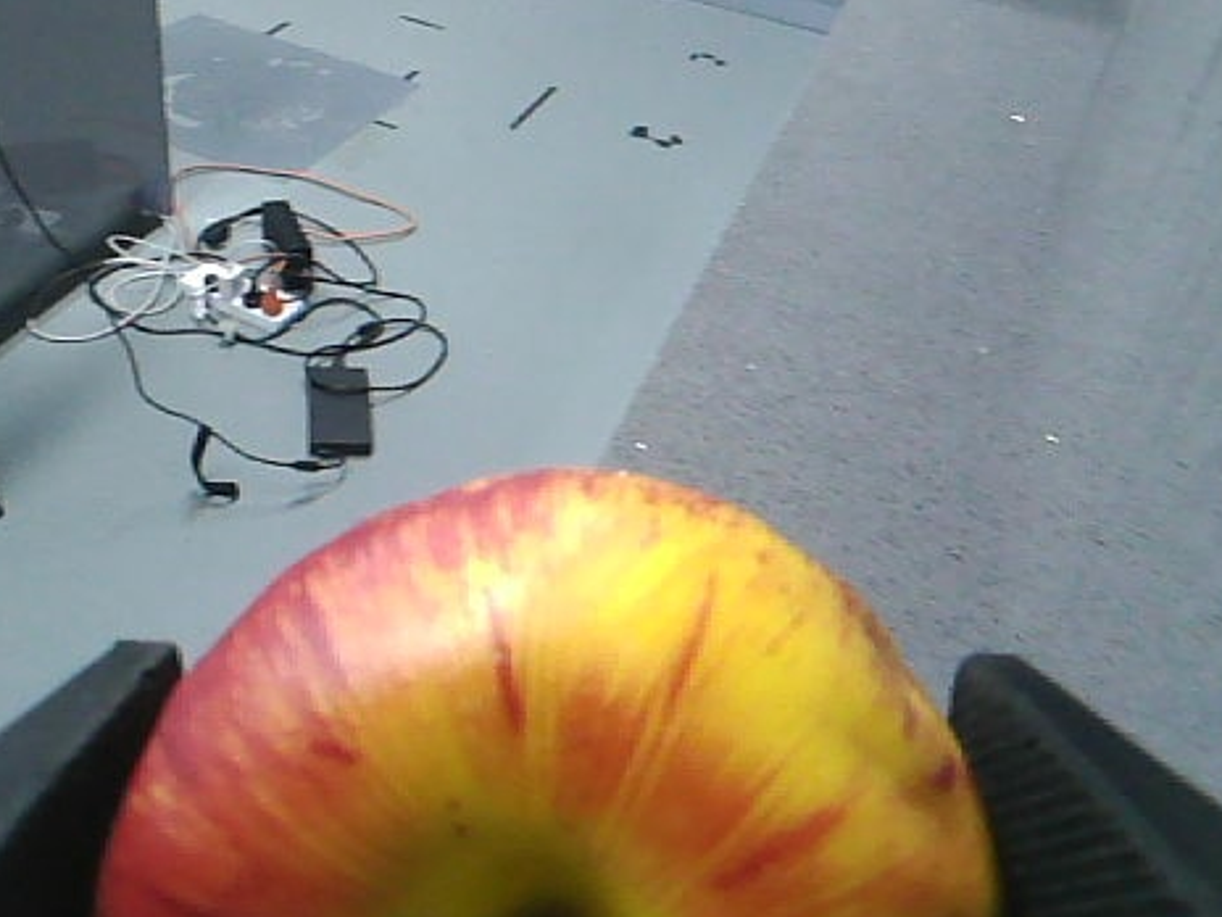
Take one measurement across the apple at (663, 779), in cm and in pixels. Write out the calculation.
True size ≈ 6.5 cm
Opposite edges: (132, 779), (970, 779)
Size in the image = 970 − 132 = 838 px
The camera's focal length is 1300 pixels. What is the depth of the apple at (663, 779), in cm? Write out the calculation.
Depth = focal length × true size ÷ size in the image = 1300 × 6.5 ÷ 838 = 10.1 cm
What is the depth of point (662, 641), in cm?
9.6
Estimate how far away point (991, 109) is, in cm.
131.2
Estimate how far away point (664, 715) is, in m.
0.094
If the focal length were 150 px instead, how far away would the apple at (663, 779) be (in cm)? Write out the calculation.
Depth = focal length × true size ÷ size in the image = 150 × 6.5 ÷ 838 = 1.2 cm
